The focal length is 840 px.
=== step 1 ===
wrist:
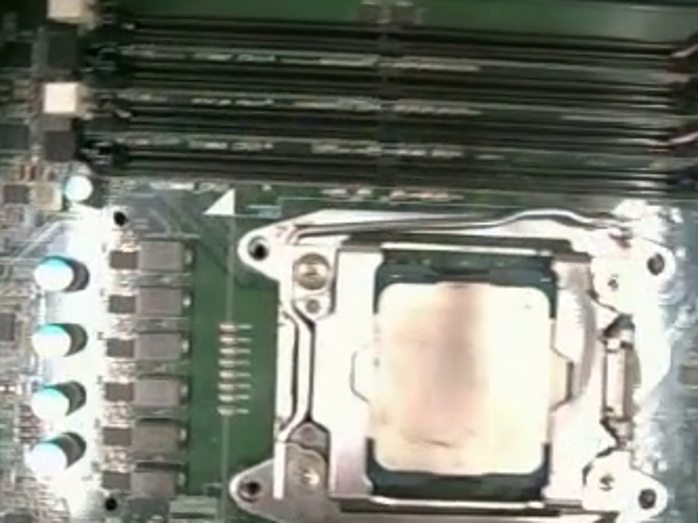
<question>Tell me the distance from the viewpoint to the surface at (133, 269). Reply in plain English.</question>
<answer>The camera sees the surface at (133, 269) at a depth of 19.3 cm.</answer>
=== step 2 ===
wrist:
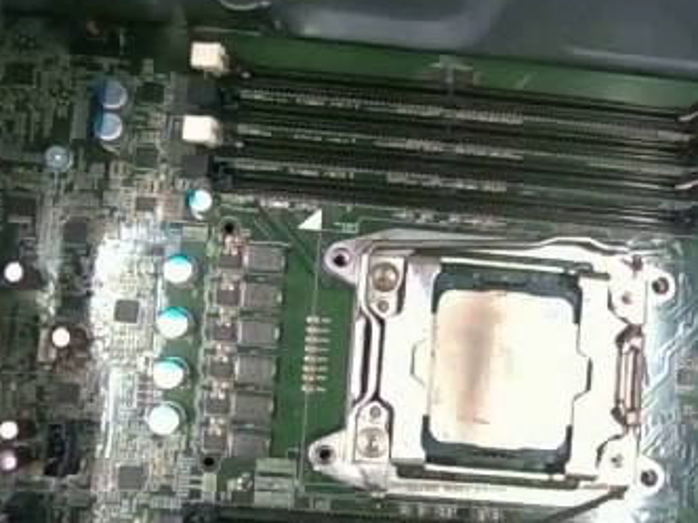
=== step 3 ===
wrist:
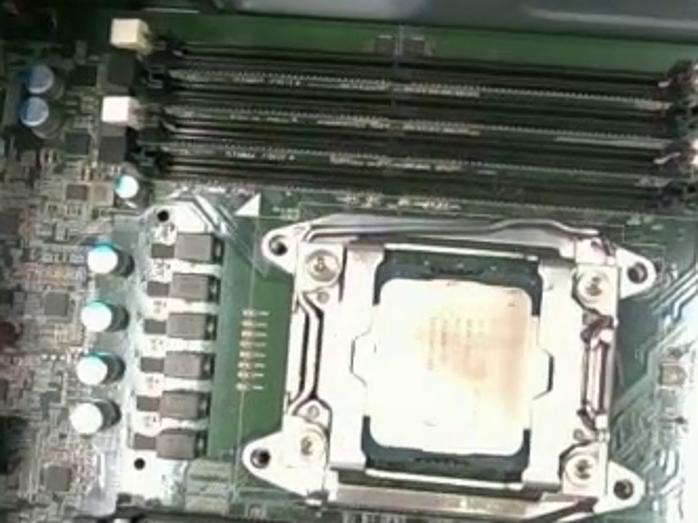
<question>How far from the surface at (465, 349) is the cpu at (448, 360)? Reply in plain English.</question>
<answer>The Euclidean distance from the cpu at (448, 360) to the surface at (465, 349) measures 0.5 cm.</answer>
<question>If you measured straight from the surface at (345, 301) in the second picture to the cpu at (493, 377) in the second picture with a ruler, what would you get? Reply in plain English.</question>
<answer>The actual distance between the surface at (345, 301) in the second picture and the cpu at (493, 377) in the second picture is close to 4.7 cm.</answer>
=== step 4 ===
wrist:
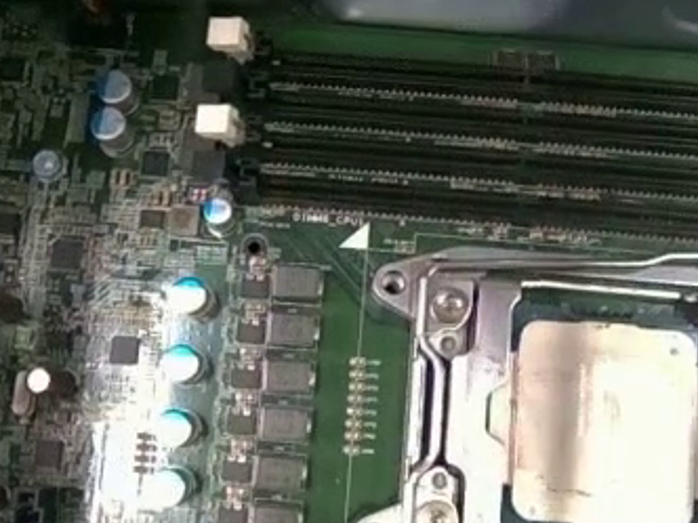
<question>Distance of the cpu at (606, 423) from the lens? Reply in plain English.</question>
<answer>Judging by eye, the cpu at (606, 423) is 17.7 cm from the camera.</answer>
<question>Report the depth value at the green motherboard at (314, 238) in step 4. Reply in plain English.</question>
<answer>The distance between the lens and the green motherboard at (314, 238) in step 4 is 19.4 cm.</answer>
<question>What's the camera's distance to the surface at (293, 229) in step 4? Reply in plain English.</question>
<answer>The surface at (293, 229) in step 4 is at a depth of 19.4 cm.</answer>
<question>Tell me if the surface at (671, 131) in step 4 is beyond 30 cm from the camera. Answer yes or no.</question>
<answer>No</answer>
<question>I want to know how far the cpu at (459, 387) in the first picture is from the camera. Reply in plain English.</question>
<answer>The distance from the camera to the cpu at (459, 387) in the first picture is 18.9 cm.</answer>
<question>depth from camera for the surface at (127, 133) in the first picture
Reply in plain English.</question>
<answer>The surface at (127, 133) in the first picture lies at roughly 19.3 cm from the camera.</answer>
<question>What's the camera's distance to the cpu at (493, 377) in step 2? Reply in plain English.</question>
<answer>The cpu at (493, 377) in step 2 appears at a camera distance of 23.3 cm.</answer>
